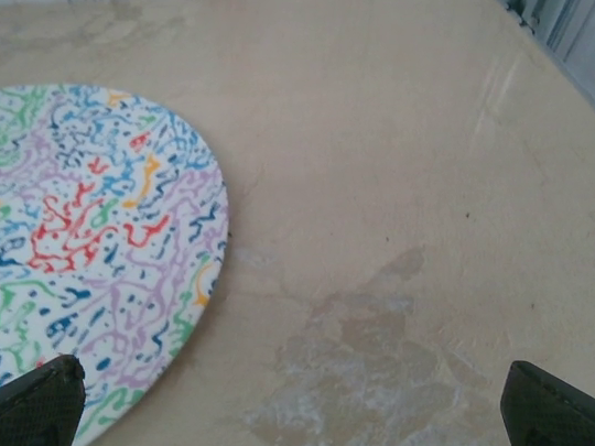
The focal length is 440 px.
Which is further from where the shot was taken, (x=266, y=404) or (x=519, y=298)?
(x=519, y=298)

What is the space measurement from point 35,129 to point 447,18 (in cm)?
32.7

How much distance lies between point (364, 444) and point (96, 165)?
0.663 ft

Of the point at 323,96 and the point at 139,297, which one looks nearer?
the point at 139,297

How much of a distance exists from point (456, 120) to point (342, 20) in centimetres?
14.7

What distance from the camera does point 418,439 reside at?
161 millimetres

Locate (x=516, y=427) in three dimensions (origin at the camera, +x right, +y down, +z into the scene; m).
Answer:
(0.045, 0.042, 0.088)

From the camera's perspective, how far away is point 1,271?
0.201 metres

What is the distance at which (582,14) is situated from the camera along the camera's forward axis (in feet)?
1.219

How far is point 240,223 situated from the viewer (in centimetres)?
22.7

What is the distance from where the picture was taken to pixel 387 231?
0.736 ft

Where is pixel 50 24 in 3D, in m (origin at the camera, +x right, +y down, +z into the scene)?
(-0.209, -0.167, 0.364)

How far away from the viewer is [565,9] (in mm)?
385

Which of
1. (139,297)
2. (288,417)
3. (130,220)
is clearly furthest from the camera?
(130,220)

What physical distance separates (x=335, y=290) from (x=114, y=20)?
31.4 centimetres

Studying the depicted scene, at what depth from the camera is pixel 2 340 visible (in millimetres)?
179

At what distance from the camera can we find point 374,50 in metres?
0.337
